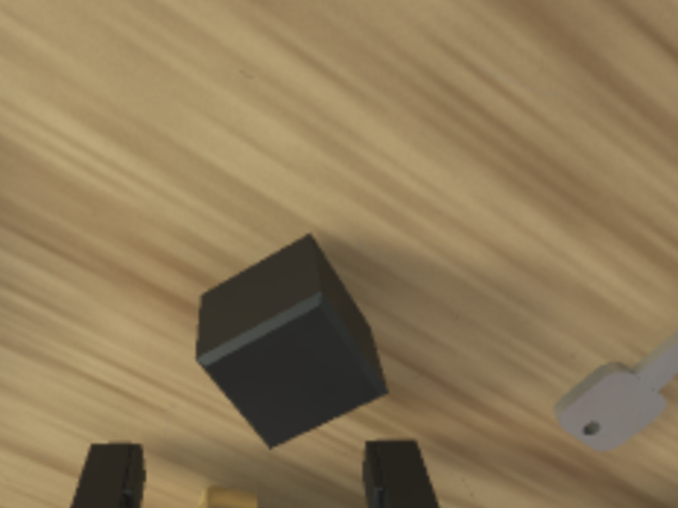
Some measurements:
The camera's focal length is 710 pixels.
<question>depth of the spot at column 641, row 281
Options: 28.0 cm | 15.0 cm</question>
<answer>15.0 cm</answer>
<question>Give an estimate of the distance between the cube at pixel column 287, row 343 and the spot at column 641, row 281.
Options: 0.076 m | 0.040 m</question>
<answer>0.076 m</answer>
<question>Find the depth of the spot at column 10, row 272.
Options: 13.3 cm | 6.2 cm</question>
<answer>13.3 cm</answer>
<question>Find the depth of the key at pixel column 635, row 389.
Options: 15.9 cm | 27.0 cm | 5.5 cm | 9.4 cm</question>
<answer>15.9 cm</answer>
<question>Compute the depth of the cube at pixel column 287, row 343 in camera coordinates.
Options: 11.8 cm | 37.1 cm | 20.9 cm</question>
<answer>11.8 cm</answer>
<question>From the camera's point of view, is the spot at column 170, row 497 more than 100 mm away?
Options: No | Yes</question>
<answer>Yes</answer>
